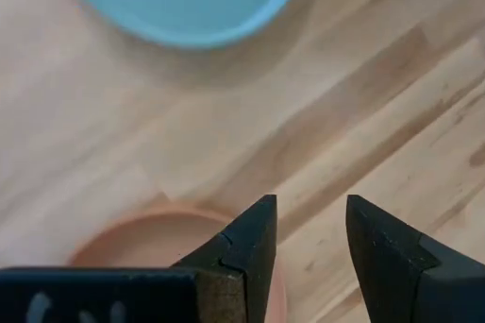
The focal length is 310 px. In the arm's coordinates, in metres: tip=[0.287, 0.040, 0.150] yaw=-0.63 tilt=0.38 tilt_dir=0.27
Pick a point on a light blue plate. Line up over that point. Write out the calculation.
Light blue plate: pixel (188, 6)
Going straight down, the gripper lands at: (256, 167)
Offset right in the picture ~ -0.054 m
Offset up in the picture ~ 0.128 m
Picture right, in the arm's axes = (cos(yaw), sin(yaw)) = (cos(-0.63), sin(-0.63)) = (0.808, -0.589)
Picture up, in the arm's axes = (-sin(yaw), cos(yaw)) = (0.589, 0.808)
Move = offset right * picture right + offset up * picture up = -0.054 * (0.808, -0.589) + 0.128 * (0.589, 0.808) = (0.032, 0.135) m
Goal = tip + move = (0.287, 0.040) + (0.032, 0.135) = (0.319, 0.175) m
Length of the move = sqrt(0.032**2 + 0.135**2) = 0.139 m
Lined up to begin with (within 0.02 m)? 0.139 >= 0.02, so no
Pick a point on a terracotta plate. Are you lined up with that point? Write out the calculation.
Terracotta plate: pixel (163, 238)
Going straight down, the gripper lands at: (256, 167)
Offset right in the picture ~ -0.078 m
Offset up in the picture ~ -0.058 m
Picture right, in the arm's axes = (cos(yaw), sin(yaw)) = (cos(-0.63), sin(-0.63)) = (0.808, -0.589)
Picture up, in the arm's axes = (-sin(yaw), cos(yaw)) = (0.589, 0.808)
Move = offset right * picture right + offset up * picture up = -0.078 * (0.808, -0.589) + (-0.058) * (0.589, 0.808) = (-0.097, -0.001) m
Goal = tip + move = (0.287, 0.040) + (-0.097, -0.001) = (0.190, 0.039) m
Length of the move = sqrt((-0.097)**2 + (-0.001)**2) = 0.097 m
Lined up (within 0.02 m)? 0.097 >= 0.02, so no
